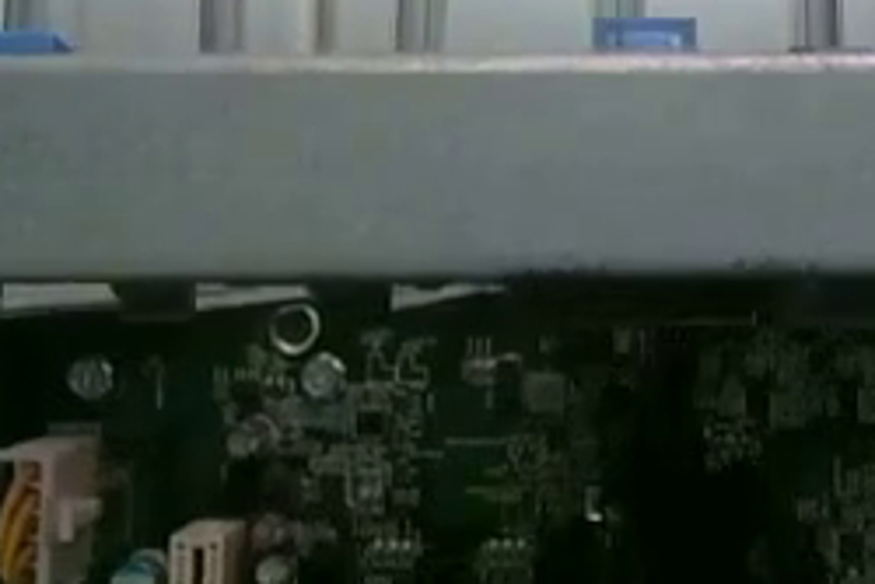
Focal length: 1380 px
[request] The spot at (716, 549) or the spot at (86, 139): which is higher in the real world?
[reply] the spot at (86, 139)
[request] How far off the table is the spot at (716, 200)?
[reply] 169 millimeters
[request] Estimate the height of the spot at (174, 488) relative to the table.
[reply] 17 millimeters
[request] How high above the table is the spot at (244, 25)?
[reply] 0 millimeters
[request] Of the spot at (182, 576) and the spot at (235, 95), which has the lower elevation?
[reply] the spot at (182, 576)
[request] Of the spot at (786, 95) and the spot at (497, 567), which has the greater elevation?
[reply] the spot at (786, 95)
